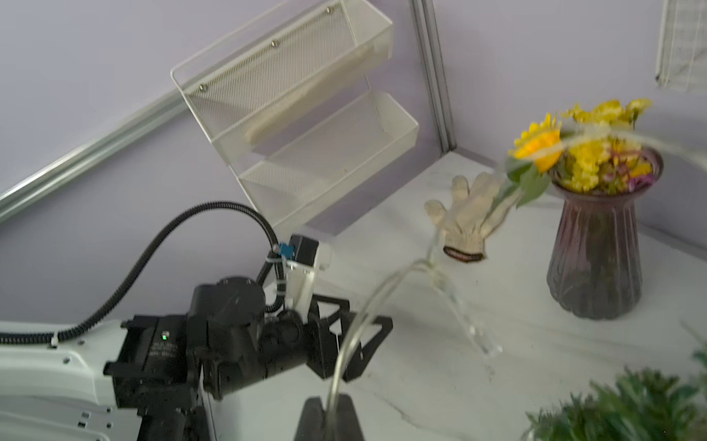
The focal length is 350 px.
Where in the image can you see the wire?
[425, 264]

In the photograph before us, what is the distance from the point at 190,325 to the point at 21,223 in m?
0.437

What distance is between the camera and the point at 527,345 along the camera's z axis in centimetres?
50.7

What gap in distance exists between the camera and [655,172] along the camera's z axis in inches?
14.42

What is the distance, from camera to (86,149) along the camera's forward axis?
1.694 ft

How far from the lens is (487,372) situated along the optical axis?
0.499 m

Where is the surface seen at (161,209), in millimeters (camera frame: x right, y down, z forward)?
(-359, -20, 619)

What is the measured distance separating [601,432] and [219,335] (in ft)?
0.931

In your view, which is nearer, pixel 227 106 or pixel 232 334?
pixel 232 334

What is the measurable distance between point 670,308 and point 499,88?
1.352ft

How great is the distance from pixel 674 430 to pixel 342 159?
588mm

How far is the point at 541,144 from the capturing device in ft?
1.248

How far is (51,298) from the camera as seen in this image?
1.935ft

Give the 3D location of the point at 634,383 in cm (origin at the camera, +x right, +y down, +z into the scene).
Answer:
(12.2, 6.7, 16.4)

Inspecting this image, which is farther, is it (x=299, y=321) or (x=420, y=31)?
(x=420, y=31)

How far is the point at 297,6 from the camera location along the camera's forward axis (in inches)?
23.36

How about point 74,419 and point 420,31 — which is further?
point 420,31

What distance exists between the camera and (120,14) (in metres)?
0.482
